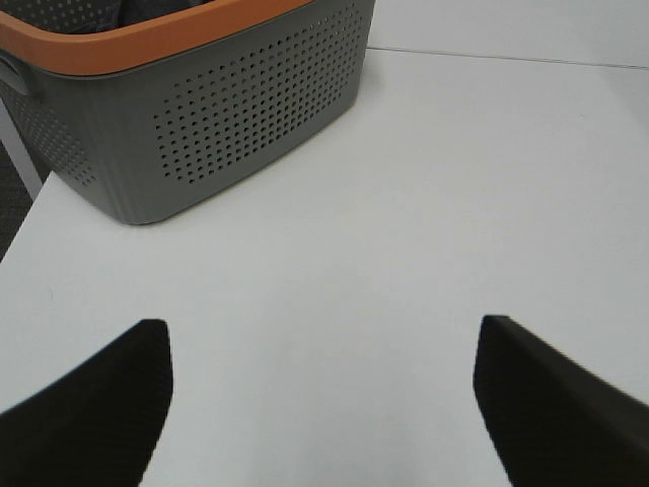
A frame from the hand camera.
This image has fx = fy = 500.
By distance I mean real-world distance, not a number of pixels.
* **point (67, 137) ↔ point (225, 244) distance:** 15 cm
* **point (444, 267) camera range:** 46 cm
* **range to point (345, 43):** 51 cm
* **farther of point (348, 399) and point (85, 396):** point (348, 399)
* **3D distance between point (345, 43) and point (444, 267):** 24 cm
* **point (632, 112) z distance from camera:** 64 cm
* **point (67, 137) z-depth:** 40 cm
